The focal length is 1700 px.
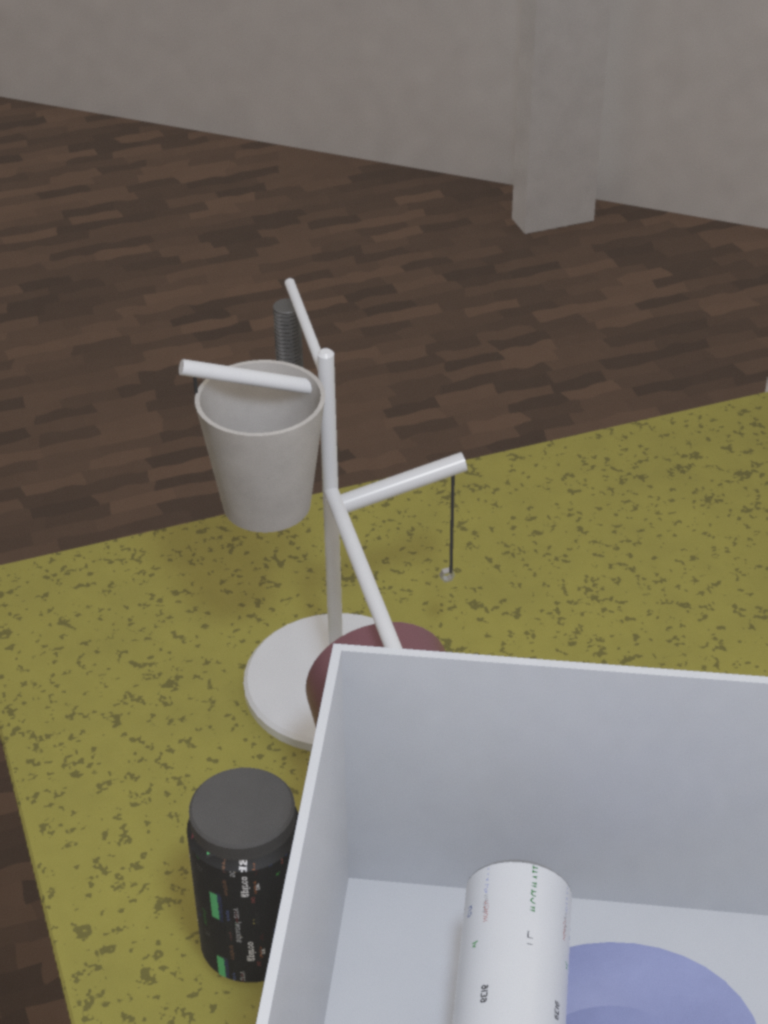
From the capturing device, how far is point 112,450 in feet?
10.002

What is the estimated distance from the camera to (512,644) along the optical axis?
1.355 m

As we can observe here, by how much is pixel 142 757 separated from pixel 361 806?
21.7cm

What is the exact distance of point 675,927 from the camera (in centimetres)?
113.8

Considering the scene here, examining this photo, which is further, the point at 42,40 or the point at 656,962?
the point at 42,40

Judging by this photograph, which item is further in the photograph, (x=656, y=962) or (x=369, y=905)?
(x=369, y=905)

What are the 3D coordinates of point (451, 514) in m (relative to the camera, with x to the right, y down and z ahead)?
(0.049, 0.002, 1.239)

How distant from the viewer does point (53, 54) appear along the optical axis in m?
4.024

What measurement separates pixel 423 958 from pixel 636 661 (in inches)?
12.96

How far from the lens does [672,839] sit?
1.108m

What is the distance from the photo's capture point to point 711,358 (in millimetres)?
3259

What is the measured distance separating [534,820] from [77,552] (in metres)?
0.517

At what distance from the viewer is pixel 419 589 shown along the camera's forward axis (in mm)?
1406

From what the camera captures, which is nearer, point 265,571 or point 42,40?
point 265,571

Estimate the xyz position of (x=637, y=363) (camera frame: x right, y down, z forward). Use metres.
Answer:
(0.483, -0.283, 3.248)

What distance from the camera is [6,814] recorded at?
239.6 cm

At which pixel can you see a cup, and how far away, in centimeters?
[262,462], 109.5 centimeters

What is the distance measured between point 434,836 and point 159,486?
74.79 inches
